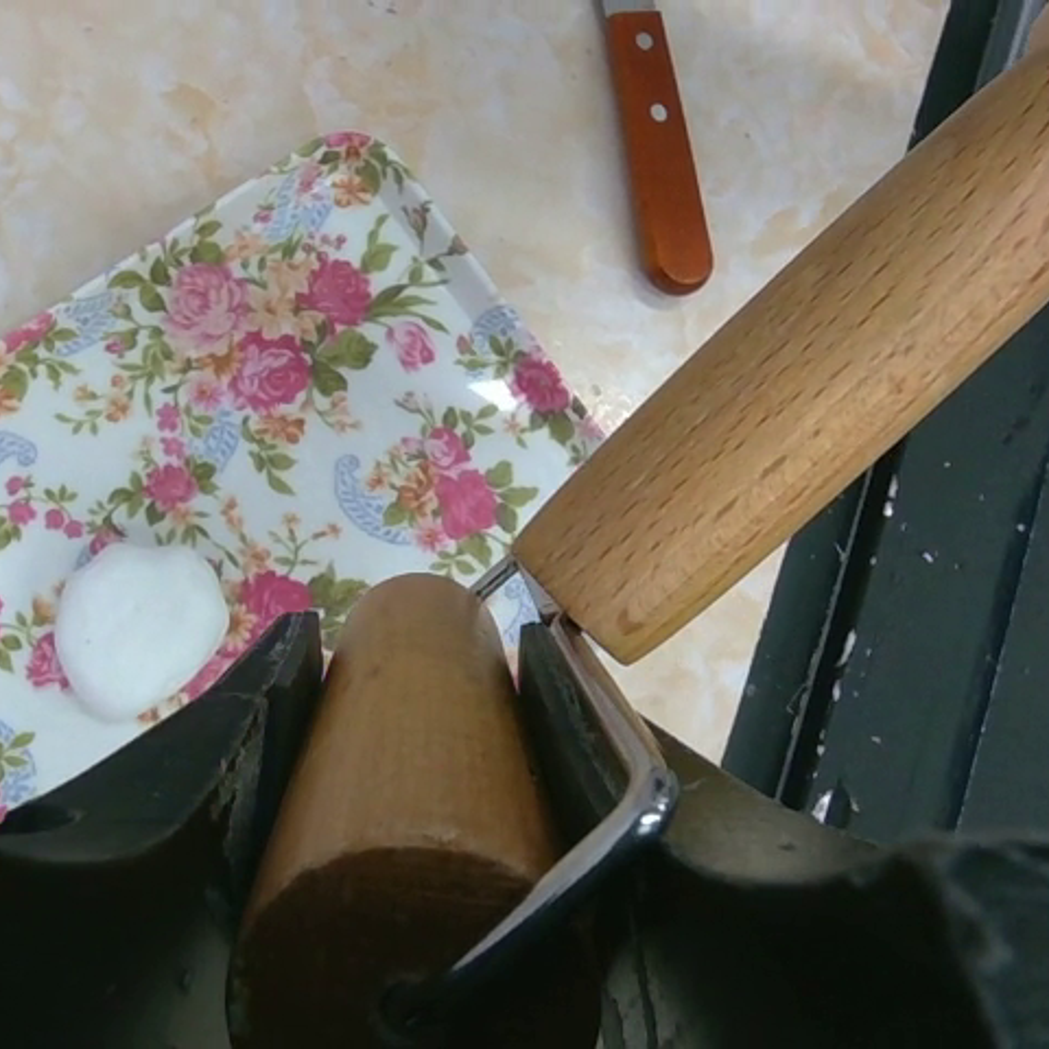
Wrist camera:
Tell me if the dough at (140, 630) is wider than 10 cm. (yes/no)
No.
